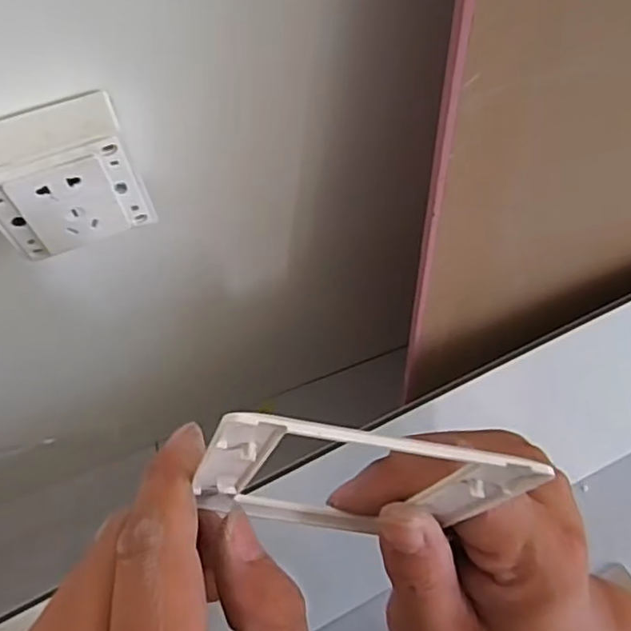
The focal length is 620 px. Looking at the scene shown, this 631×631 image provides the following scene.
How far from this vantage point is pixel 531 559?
0.20 metres

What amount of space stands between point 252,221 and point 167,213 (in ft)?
0.25

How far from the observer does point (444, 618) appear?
21.6 cm

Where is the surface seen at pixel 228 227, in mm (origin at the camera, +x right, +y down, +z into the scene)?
(-72, -72, 505)

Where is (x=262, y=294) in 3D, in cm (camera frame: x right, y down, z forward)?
(-5.4, -2.2, 63.1)

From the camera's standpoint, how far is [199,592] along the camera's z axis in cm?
17.3

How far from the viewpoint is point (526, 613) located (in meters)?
0.21

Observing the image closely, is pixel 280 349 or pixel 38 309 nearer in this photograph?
pixel 38 309

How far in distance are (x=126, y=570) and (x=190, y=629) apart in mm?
23

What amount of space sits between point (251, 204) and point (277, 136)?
70mm

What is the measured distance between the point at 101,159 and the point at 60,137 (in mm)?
23

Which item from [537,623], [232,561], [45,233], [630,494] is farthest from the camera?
[630,494]

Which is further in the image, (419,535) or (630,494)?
(630,494)

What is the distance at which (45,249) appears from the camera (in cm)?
37.0

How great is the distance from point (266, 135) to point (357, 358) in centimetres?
50.7

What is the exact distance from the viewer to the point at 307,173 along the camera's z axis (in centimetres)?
47.9

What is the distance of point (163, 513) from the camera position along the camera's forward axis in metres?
0.18

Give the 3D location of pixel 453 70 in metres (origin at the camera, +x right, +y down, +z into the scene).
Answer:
(0.074, -0.132, 0.335)

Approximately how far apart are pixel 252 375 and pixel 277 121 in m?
0.50

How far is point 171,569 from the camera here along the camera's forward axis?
0.17m

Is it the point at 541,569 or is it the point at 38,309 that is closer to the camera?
the point at 541,569

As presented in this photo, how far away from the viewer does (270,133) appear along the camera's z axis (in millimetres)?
435

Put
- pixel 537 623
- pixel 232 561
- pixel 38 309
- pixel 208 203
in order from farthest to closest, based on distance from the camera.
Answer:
pixel 38 309 > pixel 208 203 > pixel 537 623 > pixel 232 561
